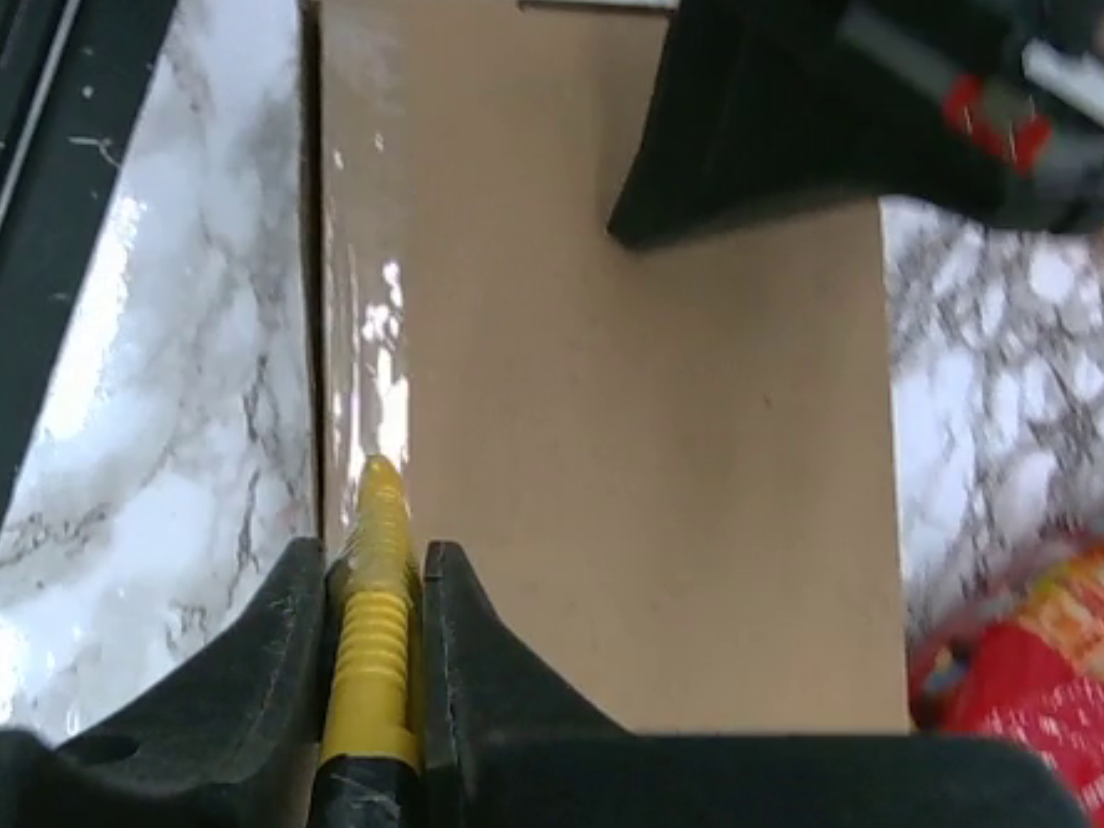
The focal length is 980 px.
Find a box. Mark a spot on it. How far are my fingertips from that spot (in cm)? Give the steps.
Where the fingertips would meet: at (381, 567), depth ~ 14.9 cm
Box: at (645, 438), depth ~ 29.8 cm
Forward = object depth - fingertip depth = 29.8 - 14.9 = 14.9 cm
Right of the fingertips ~ 7.4 cm
Down from the fingertips ~ -1.9 cm
Total distance = sqrt(forward**2 + right**2 + down**2) = sqrt(14.9**2 + 7.4**2 + (-1.9)**2) = 16.7 cm
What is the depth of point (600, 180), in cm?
30.1
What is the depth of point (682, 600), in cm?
29.6
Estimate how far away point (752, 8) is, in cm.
21.7
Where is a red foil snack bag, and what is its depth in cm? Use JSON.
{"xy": [1080, 657], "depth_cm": 33.1}
